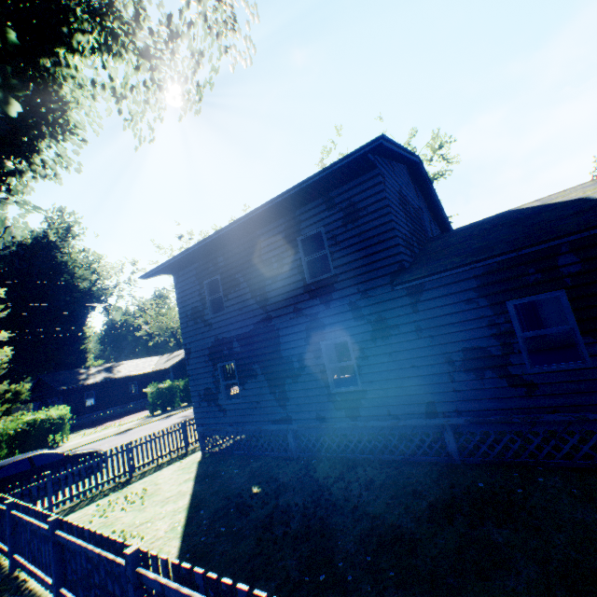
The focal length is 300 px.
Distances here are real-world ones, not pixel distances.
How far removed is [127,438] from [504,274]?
2289 centimetres

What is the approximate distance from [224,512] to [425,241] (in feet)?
36.8

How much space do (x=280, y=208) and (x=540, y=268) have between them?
276 inches

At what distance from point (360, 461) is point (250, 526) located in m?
3.54

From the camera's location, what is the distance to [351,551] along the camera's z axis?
5.11 m

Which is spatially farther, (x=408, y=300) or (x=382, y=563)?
(x=408, y=300)

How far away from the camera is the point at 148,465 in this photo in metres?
12.4

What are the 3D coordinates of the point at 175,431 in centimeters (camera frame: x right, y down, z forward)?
(-561, 607, 1364)

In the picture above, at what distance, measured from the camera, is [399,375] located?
8062 mm

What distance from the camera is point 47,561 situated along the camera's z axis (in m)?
5.73

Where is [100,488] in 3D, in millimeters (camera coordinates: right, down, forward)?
(-7268, 6961, 10945)

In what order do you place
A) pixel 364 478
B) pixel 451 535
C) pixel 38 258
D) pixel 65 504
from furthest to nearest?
pixel 38 258, pixel 65 504, pixel 364 478, pixel 451 535

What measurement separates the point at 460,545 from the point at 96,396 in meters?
41.4

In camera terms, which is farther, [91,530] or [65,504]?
[65,504]

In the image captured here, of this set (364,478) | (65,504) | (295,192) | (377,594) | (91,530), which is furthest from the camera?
(65,504)

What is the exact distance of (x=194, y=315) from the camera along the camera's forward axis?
1306 centimetres

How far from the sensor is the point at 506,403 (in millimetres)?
6727

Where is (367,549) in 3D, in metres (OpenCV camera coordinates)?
(1.16, 4.27, 5.07)

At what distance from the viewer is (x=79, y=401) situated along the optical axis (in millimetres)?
34094

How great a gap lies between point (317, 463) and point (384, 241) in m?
6.82

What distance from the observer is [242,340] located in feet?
37.4

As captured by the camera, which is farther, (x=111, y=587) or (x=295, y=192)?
(x=295, y=192)

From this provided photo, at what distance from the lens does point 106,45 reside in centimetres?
959
